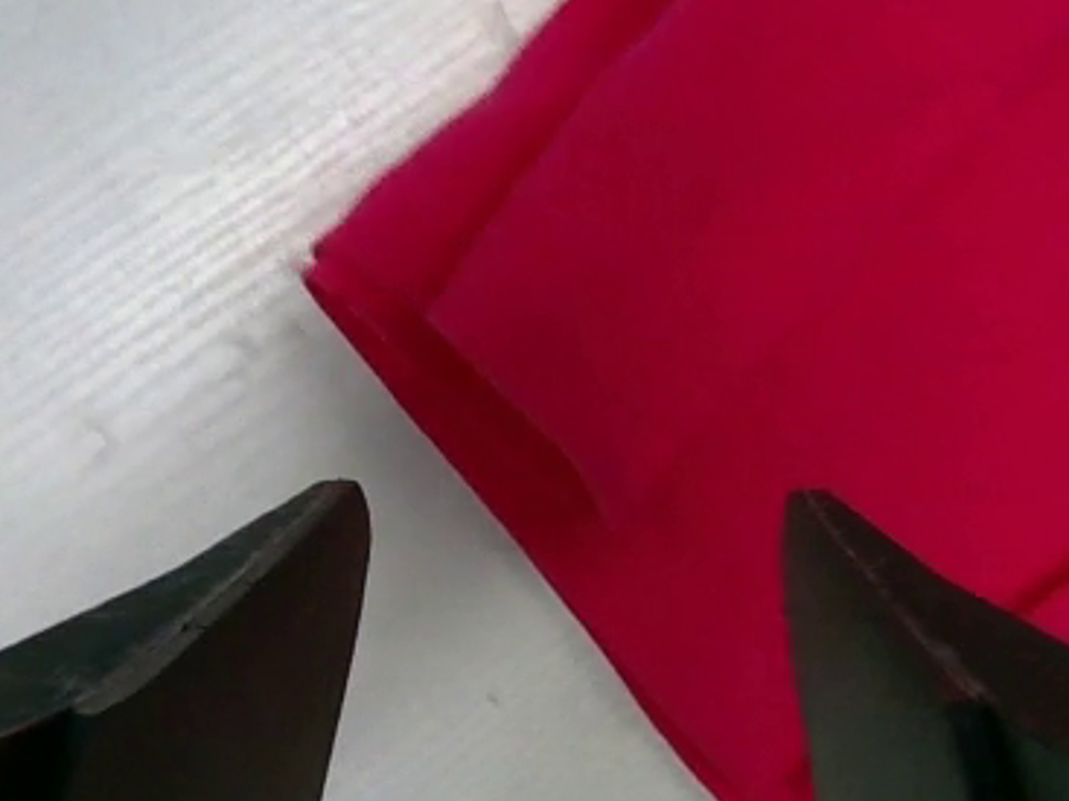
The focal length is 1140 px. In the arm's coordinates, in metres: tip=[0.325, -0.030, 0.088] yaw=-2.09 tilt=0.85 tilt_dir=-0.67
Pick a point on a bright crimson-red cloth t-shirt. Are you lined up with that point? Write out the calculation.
Bright crimson-red cloth t-shirt: at (1044, 176)
Going straight down, the gripper lands at: (531, 456)
Offset right in the picture ≈ 0.100 m
Offset up in the picture ≈ 0.053 m
Picture right, in the arm's axes = (cos(yaw), sin(yaw)) = (cos(-2.09), sin(-2.09)) = (-0.496, -0.868)
Picture up, in the arm's axes = (-sin(yaw), cos(yaw)) = (0.868, -0.496)
Move = offset right × picture right + offset up × picture up = 0.100 × (-0.496, -0.868) + 0.053 × (0.868, -0.496) = (-0.004, -0.113) m
Goal = tip + move = (0.325, -0.030) + (-0.004, -0.113) = (0.321, -0.143) m
Length of the move = √((-0.004)² + (-0.113)²) = 0.113 m
Lined up (within 0.02 m)? 0.113 ≥ 0.02, so no
